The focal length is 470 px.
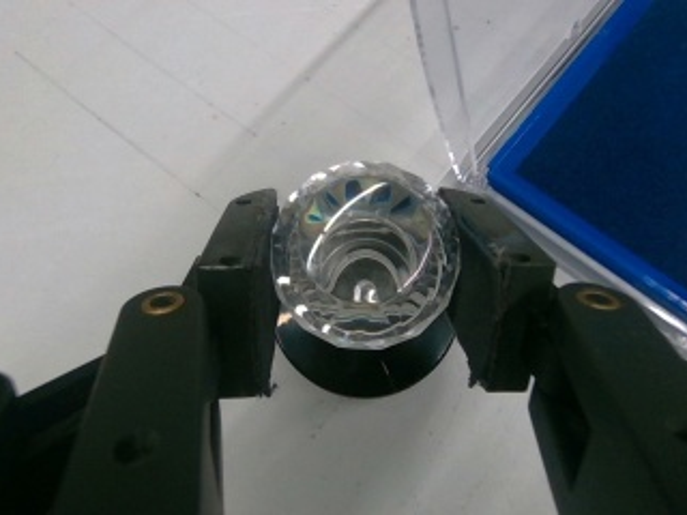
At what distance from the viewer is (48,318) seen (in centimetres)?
15.2

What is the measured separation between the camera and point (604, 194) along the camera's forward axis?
144 millimetres

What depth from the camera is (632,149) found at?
147 mm

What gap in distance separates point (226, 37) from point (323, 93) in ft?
0.154

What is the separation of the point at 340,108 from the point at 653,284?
116 mm

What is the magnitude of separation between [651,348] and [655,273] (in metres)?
0.085

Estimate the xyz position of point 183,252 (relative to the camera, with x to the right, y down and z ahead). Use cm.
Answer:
(-5.5, -0.2, 15.7)

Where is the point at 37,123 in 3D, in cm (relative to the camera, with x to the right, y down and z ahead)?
(-11.7, -5.1, 17.3)

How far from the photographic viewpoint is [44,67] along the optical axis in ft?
0.592

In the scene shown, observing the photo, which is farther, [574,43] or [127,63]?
[127,63]

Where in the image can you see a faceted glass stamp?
[366,256]

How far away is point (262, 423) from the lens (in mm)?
141

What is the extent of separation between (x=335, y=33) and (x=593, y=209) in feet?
0.373

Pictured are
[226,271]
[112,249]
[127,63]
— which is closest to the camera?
[226,271]

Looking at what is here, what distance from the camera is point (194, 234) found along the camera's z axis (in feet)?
0.521

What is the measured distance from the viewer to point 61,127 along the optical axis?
172 millimetres

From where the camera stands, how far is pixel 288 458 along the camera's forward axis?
0.453ft

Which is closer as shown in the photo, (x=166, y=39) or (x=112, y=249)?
(x=112, y=249)
